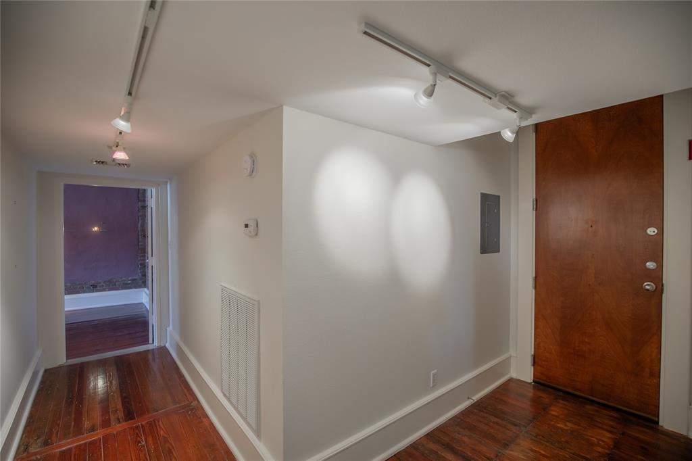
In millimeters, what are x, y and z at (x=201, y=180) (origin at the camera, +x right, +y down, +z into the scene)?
(-1385, -477, 3006)

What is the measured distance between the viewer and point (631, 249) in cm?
259

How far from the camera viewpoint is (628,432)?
7.75 feet

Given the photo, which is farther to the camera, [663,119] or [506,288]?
[506,288]

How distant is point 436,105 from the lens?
1.73m

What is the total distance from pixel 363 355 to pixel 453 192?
155cm

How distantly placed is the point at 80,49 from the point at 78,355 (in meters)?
4.37

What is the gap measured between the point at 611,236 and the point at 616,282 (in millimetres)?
393

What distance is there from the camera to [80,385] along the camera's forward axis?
3.20 m

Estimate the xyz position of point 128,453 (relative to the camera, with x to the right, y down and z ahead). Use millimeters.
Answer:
(-1537, 1575, 2207)

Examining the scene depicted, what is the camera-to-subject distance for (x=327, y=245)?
74.7 inches

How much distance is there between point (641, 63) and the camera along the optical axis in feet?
4.08

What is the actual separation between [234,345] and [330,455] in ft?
3.16

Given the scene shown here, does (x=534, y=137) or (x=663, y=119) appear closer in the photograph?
(x=663, y=119)

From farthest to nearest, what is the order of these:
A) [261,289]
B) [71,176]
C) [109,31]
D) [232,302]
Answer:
[71,176] > [232,302] > [261,289] > [109,31]

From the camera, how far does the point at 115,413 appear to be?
271 cm

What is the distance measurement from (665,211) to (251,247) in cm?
312

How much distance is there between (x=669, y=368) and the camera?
2.39 meters

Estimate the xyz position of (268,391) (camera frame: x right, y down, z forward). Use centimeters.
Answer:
(-46, 96, 187)

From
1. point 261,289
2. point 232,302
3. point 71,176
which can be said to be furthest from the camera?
point 71,176

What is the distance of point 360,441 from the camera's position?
6.62ft

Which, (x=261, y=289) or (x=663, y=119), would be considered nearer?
(x=261, y=289)

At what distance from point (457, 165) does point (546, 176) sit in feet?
3.40
